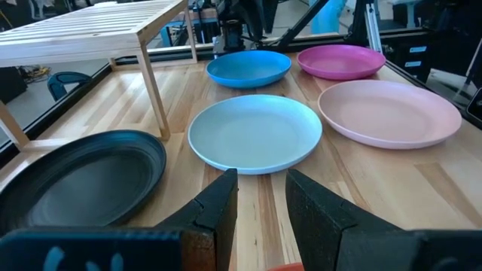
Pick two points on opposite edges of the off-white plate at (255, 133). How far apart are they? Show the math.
True size ≈ 19.0 cm
Edges: (188, 138), (321, 131)
Apparent size = √((321 − 188)² + (138 − 131)²) = 133 px
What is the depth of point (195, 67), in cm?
68.6
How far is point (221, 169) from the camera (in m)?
0.30
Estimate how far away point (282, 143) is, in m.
0.36
